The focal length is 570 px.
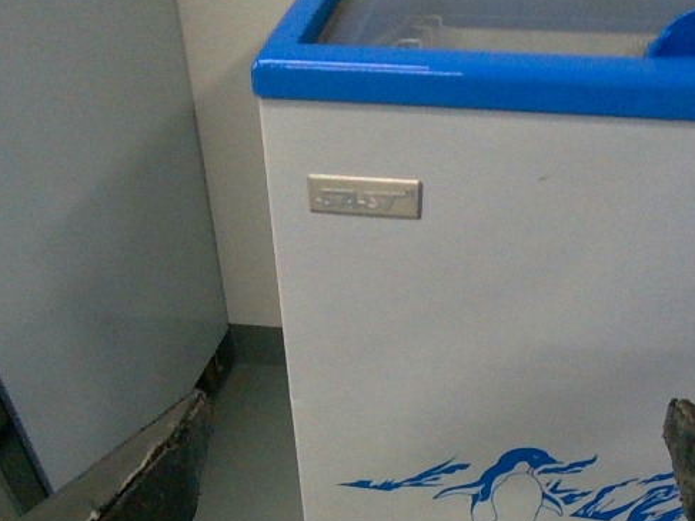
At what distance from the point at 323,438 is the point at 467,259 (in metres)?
0.209

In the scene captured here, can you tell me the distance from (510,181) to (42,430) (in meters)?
0.637

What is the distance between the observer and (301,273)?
15.66 inches

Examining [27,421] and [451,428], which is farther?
[27,421]

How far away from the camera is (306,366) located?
0.437 meters

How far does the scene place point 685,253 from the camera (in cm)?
32.8

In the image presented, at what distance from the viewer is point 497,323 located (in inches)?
14.98

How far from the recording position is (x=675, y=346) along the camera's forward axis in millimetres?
359

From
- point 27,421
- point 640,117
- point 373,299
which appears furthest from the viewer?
point 27,421

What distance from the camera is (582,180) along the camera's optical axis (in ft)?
1.061

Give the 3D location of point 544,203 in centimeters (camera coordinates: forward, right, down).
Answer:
(33.5, 11.7, -3.4)

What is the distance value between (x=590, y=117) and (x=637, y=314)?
13.4 centimetres

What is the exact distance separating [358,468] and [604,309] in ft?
0.812

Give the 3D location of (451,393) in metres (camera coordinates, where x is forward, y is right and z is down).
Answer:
(0.418, 0.078, 0.099)

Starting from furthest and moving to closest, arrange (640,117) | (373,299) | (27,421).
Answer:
(27,421)
(373,299)
(640,117)

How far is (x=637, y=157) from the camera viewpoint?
0.311 metres

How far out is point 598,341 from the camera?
0.370 metres

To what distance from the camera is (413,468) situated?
1.527 ft

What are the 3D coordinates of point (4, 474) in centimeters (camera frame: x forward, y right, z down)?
(65.0, -38.6, 24.2)

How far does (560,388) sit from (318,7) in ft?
1.057

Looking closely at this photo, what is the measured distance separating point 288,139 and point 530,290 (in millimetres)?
180

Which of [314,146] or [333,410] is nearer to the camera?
[314,146]
